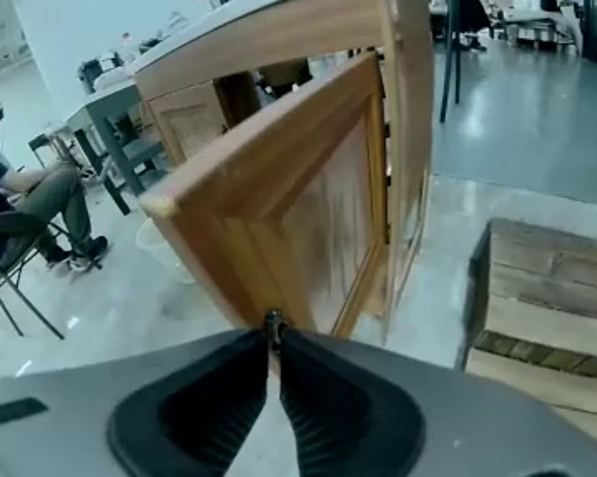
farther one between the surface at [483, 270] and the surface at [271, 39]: The surface at [483, 270]
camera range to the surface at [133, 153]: 104.9 cm
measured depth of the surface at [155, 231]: 93.3 cm
